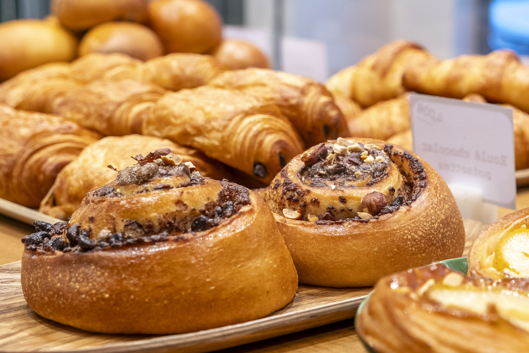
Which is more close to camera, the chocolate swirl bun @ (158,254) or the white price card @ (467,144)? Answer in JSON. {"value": "chocolate swirl bun"}
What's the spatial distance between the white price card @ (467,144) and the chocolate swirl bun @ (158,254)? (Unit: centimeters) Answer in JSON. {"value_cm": 22.3}
